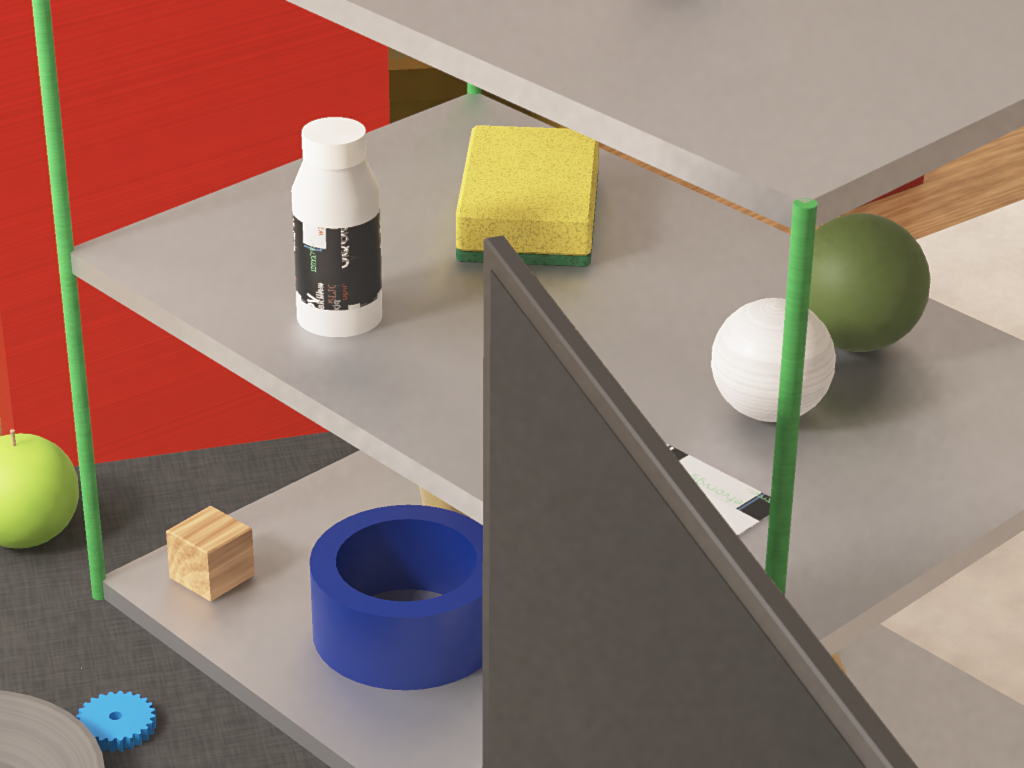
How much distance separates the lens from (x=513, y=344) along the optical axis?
882 millimetres

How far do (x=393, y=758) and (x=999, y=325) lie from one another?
24.01 inches

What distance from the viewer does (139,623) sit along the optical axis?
4.457 feet

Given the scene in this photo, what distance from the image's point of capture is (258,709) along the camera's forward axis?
129.2cm

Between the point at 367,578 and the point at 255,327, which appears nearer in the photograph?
the point at 255,327

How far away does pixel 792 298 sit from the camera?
2.873 feet

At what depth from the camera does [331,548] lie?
1319mm

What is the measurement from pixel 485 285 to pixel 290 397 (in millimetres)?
274

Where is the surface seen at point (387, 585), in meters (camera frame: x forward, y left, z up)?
(1.365, 0.070, -0.113)

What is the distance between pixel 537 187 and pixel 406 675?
266mm

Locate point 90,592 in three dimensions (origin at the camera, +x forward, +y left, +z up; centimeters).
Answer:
(138.5, 23.9, -11.8)

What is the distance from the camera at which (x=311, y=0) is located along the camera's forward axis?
40.57 inches

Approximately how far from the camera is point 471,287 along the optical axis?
1.235 m

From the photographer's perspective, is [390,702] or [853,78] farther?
[390,702]

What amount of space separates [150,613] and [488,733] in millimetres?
390

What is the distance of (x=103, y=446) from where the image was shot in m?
2.746
